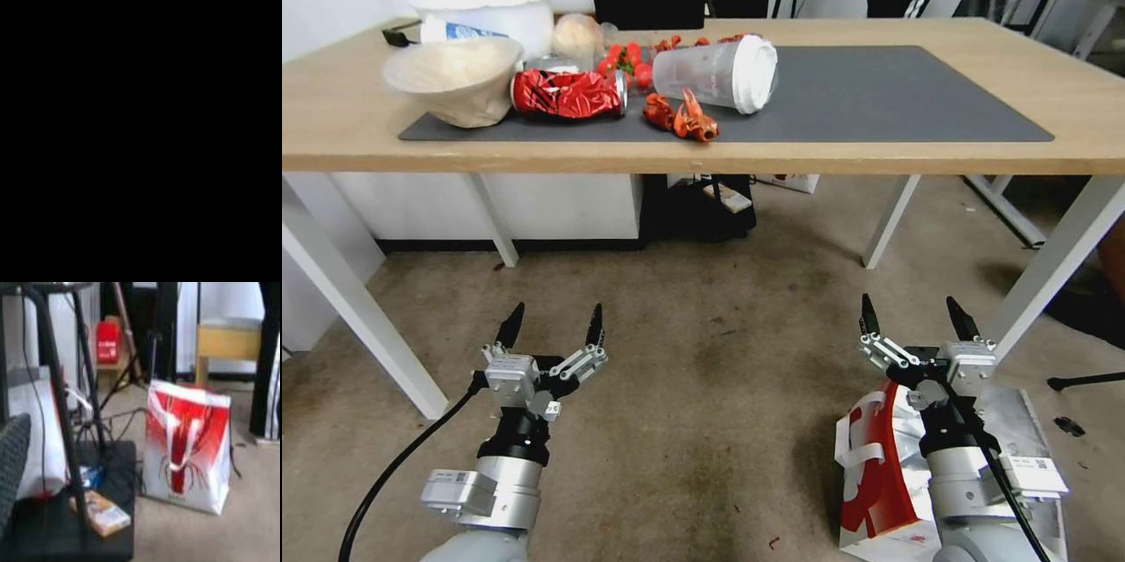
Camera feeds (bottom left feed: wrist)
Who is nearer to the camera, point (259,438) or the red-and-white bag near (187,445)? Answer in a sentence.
Comparing point (259,438) and the red-and-white bag near (187,445), the smaller distance from the camera belongs to the red-and-white bag near (187,445).

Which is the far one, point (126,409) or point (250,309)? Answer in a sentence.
Given point (126,409) and point (250,309), the farther one from the lens is point (250,309).

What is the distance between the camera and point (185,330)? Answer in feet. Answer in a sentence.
The z-distance from the camera to point (185,330) is 9.5 feet.

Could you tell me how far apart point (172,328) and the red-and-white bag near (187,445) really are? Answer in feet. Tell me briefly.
Straight-line distance, point (172,328) to the red-and-white bag near (187,445): 5.3 feet.

